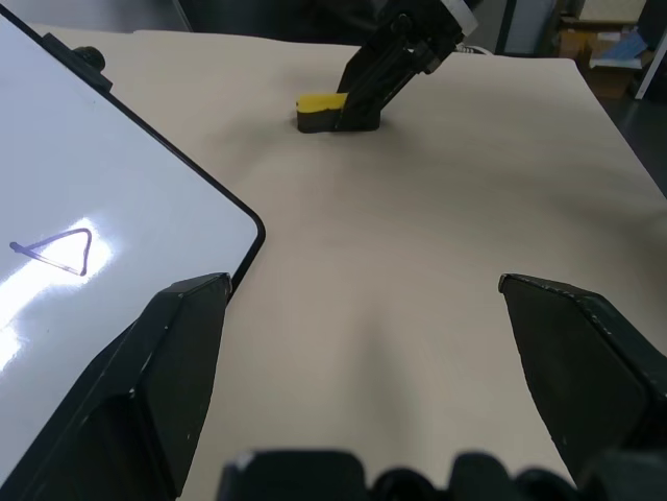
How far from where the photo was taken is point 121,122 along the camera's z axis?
19.9 centimetres

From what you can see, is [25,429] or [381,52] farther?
[381,52]

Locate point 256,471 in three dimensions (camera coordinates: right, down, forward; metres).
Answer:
(-0.009, 0.027, 0.049)

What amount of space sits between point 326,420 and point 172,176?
137mm

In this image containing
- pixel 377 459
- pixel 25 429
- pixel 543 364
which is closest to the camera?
pixel 543 364

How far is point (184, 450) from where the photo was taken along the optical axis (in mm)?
72

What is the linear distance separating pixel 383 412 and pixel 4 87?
0.20 metres

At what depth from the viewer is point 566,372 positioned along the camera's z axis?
76mm

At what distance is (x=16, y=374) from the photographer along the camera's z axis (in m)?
0.12

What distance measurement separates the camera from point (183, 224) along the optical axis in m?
0.19

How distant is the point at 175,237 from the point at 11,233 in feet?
0.20

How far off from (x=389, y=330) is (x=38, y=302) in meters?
0.14

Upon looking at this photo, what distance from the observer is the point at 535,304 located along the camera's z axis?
0.290ft

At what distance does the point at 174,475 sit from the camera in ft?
0.22

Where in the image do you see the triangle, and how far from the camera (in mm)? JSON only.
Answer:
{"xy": [57, 251], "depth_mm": 150}

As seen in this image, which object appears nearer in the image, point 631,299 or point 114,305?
point 114,305

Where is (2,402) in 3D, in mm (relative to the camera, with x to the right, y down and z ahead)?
(-98, 44, 119)

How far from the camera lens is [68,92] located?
18.7 centimetres
